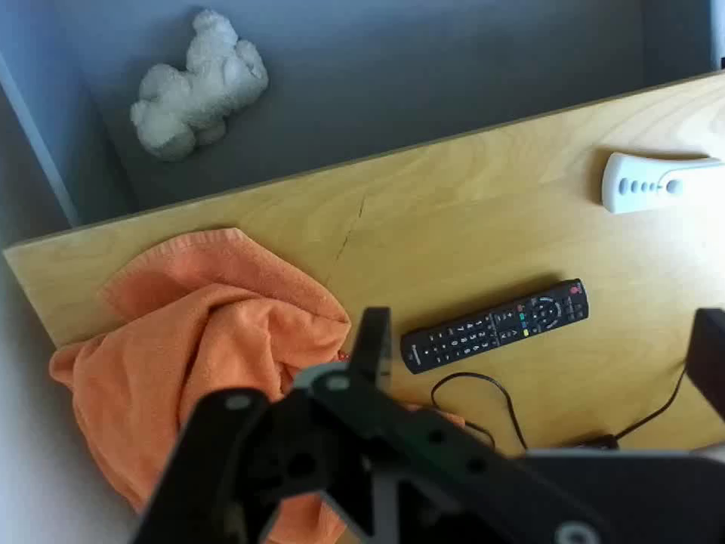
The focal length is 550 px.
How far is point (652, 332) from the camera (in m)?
0.662
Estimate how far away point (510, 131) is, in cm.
54.8
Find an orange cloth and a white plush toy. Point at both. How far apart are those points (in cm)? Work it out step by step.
Orange cloth: pixel (210, 340), depth ≈ 50.7 cm
White plush toy: pixel (198, 88), depth ≈ 64.0 cm
Difference across the image ≈ 28.4 cm
Depth difference = 64.0 − 50.7 = 13.3 cm
Distance = √(difference across the image² + depth difference²) = √(28.4² + 13.3²) = 31.4 cm
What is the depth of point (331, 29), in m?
0.699
